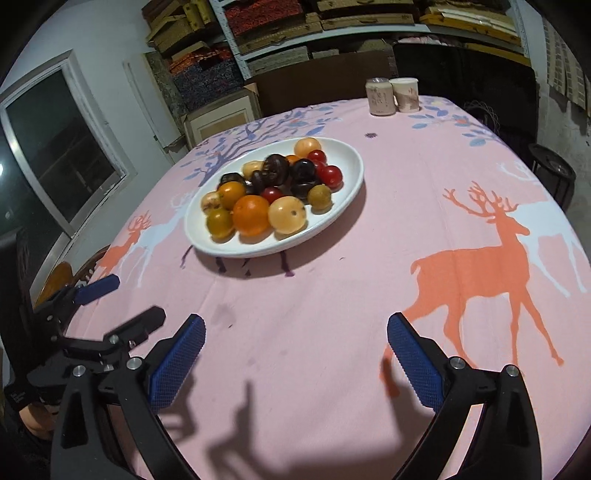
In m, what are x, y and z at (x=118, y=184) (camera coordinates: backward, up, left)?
(-1.110, 0.450, 1.187)

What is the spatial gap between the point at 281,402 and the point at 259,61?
163.5cm

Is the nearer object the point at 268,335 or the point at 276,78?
the point at 268,335

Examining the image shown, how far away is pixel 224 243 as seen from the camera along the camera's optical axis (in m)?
0.277

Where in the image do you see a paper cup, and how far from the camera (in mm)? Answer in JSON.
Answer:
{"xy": [406, 94], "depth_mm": 392}

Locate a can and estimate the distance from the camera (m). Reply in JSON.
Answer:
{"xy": [377, 96], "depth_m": 0.410}

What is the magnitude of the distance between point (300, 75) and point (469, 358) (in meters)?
1.485

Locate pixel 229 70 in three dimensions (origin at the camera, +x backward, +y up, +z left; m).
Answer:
(-1.152, 1.261, 0.472)

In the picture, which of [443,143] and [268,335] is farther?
[443,143]

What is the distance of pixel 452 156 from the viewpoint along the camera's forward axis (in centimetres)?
27.3

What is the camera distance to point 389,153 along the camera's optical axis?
32.4 cm

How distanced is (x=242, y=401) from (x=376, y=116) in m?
0.593

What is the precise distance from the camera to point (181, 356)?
7.8 centimetres

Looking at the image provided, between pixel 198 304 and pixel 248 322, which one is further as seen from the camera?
pixel 198 304

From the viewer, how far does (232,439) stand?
130 mm

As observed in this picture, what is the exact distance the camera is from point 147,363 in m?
0.063

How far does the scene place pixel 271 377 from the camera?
0.533 feet

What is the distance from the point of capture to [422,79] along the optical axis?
818 millimetres

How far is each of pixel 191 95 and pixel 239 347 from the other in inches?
74.96
